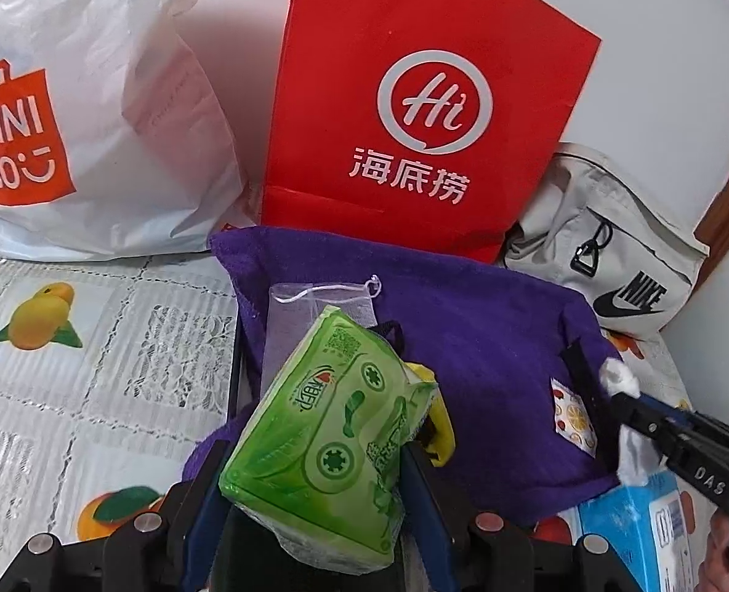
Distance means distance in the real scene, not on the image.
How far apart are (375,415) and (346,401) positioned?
0.034ft

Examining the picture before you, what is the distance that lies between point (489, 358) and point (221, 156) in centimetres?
26.6

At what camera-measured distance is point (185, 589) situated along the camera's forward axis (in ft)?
0.172

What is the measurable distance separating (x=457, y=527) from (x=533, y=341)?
299mm

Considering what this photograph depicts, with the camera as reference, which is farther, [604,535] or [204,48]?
[204,48]

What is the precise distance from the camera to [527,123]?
0.853 feet

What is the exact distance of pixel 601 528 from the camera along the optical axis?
19.8cm

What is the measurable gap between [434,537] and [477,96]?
0.904 ft

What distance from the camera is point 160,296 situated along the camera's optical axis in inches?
9.85

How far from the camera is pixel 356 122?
262 millimetres

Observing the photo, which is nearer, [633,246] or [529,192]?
[529,192]

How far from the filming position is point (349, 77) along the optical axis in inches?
9.31

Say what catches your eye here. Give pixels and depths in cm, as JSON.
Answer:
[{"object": "red paper bag", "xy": [420, 109], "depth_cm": 25.4}, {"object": "white Miniso bag", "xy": [76, 109], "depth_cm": 14.2}, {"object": "fruit-print tabletop", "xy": [34, 418], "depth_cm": 15.6}, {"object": "green tissue pack", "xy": [329, 442], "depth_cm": 9.6}]

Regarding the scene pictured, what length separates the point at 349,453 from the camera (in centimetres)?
9.7

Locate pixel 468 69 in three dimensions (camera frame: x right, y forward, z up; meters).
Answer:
(0.078, 0.231, 0.165)

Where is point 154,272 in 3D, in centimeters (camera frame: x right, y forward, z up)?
(-16.2, 26.4, 2.3)

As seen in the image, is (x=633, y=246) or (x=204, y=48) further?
(x=633, y=246)

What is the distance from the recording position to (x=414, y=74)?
0.771 feet
